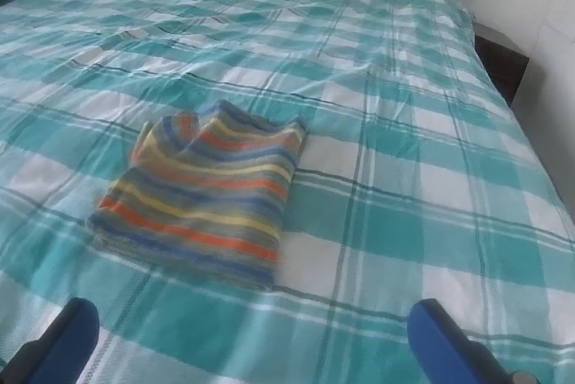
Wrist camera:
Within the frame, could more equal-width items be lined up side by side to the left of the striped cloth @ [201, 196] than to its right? no
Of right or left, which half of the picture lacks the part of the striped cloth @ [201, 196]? right
